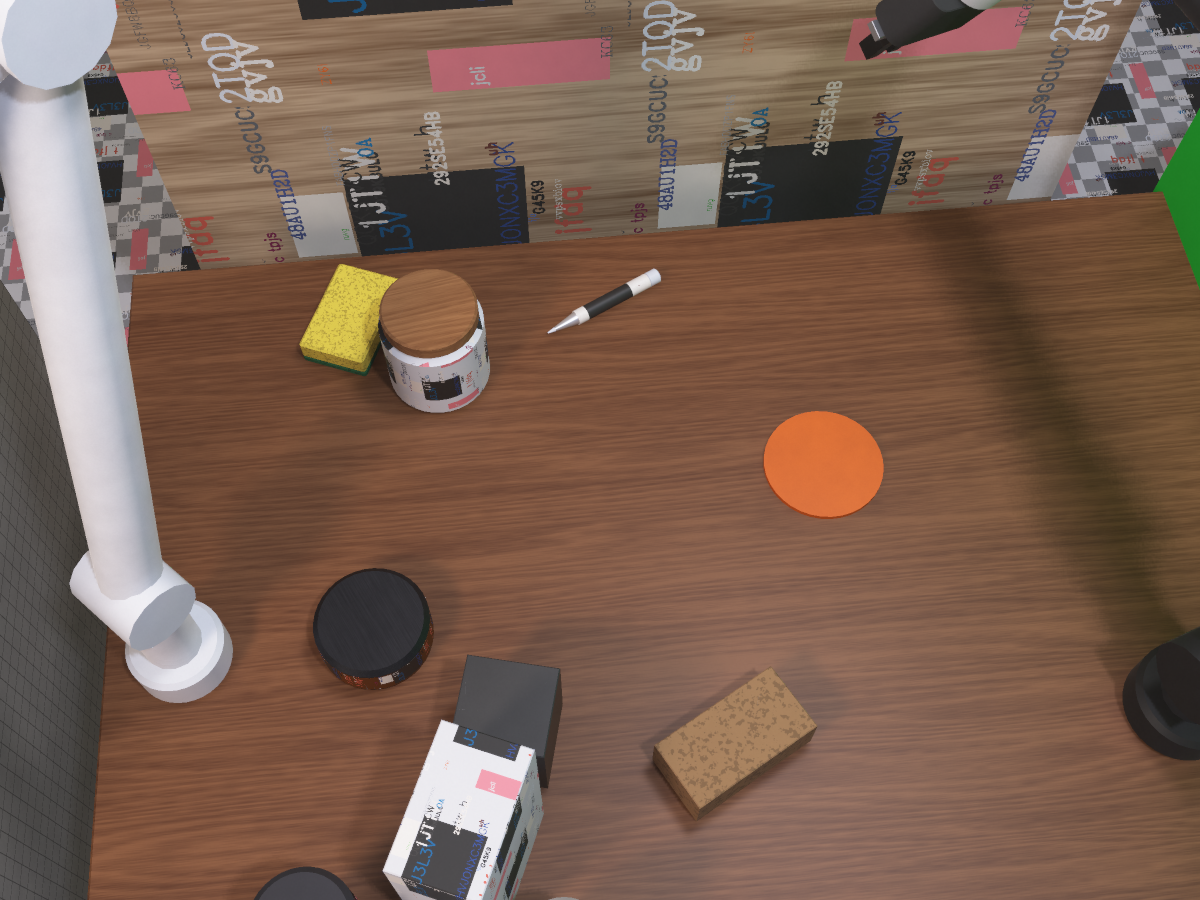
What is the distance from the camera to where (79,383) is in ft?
2.32

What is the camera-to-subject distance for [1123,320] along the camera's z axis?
115.6 cm

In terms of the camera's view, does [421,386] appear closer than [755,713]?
No

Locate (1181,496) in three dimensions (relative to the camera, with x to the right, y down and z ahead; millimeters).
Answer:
(460, 37, 1077)

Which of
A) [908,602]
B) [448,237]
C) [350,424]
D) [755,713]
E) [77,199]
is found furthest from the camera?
[448,237]

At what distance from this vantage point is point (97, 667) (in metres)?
1.34

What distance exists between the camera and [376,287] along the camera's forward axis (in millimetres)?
1141

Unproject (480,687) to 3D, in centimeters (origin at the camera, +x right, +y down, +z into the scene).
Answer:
(-8.1, 16.0, 91.9)

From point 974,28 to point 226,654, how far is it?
0.88 meters

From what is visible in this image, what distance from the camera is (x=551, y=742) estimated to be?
93.8cm

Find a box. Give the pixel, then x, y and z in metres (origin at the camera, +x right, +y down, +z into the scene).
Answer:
(733, 743), at (0.092, 0.203, 0.944)

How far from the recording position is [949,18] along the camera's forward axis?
3.139 ft

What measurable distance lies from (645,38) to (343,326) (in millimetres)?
394

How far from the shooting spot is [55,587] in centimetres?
124.8

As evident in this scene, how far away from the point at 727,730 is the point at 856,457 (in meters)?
0.26

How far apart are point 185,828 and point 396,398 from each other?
36.9 cm

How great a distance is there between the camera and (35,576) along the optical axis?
47.27 inches

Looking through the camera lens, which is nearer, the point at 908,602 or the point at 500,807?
the point at 500,807
